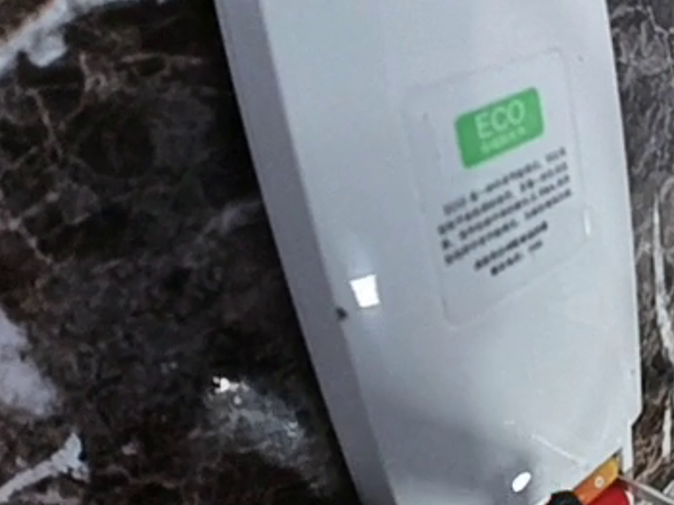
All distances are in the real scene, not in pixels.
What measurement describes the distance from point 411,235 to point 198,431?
0.041 m

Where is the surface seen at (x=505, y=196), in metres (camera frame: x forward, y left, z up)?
(0.085, -0.022, 0.007)

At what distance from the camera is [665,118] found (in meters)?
0.127

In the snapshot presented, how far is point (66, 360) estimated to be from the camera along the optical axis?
0.079m

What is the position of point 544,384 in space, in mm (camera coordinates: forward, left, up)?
(96, -31, -21)

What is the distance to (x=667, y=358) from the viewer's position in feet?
0.469

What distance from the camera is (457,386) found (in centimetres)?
8.8

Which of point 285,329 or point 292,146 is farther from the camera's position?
point 285,329

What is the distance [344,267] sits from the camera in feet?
0.249

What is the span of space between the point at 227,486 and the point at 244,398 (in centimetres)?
1.4

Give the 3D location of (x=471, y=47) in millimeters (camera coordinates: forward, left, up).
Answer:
(78, -16, 25)

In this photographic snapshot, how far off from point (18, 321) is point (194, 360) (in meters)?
0.024

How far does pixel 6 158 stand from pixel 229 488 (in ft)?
0.182

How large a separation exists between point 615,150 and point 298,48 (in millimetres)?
52

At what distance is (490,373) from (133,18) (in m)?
0.067

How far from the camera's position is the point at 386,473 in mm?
86

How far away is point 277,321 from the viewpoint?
0.304 ft

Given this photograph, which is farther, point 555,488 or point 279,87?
point 555,488

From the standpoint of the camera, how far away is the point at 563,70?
8.5cm

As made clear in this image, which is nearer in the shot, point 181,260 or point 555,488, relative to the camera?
point 181,260

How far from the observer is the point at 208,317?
0.088 metres
